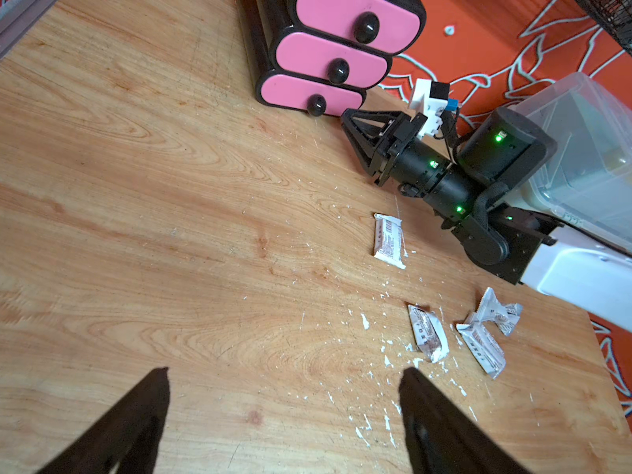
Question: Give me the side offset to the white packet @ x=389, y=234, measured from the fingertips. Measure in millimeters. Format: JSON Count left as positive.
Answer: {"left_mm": -166}

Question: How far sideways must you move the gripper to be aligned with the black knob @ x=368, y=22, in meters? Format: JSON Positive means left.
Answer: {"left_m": -0.106}

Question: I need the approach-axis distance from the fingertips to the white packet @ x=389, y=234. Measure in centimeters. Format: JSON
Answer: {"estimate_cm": 29.7}

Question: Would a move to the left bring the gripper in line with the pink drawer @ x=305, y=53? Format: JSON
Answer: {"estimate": false}

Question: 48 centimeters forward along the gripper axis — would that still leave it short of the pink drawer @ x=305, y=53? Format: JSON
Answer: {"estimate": false}

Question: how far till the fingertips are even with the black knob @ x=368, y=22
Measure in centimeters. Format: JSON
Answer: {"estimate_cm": 33.1}

